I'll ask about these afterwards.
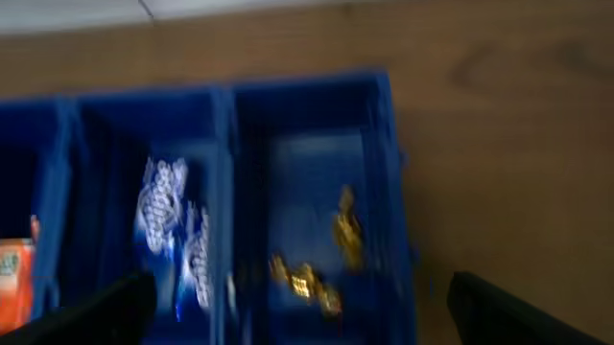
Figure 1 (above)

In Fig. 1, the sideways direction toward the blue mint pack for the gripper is left.
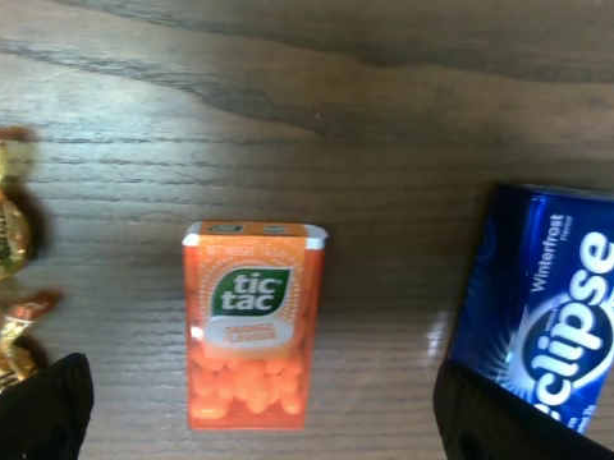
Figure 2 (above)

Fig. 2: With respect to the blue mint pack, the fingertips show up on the left side of the frame.
